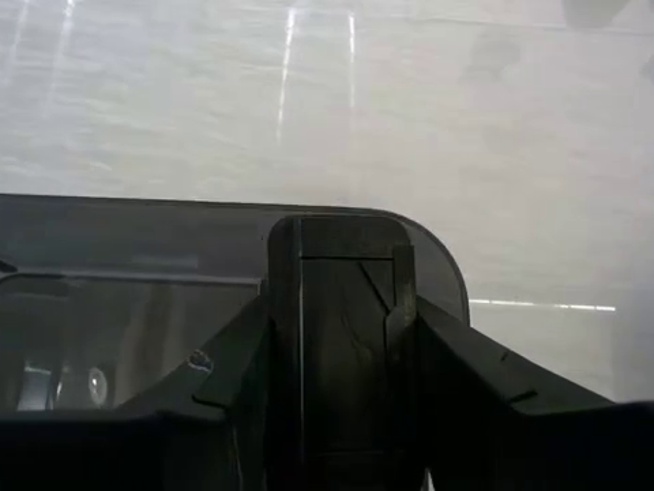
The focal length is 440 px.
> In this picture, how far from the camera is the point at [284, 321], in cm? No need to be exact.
9 cm.
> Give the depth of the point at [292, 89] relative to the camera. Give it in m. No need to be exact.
0.23 m.
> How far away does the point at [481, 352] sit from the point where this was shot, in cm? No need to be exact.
8 cm.
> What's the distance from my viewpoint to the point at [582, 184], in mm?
216 mm.
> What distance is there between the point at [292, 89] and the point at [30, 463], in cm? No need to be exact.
21 cm.
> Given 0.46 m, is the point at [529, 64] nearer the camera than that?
Yes.
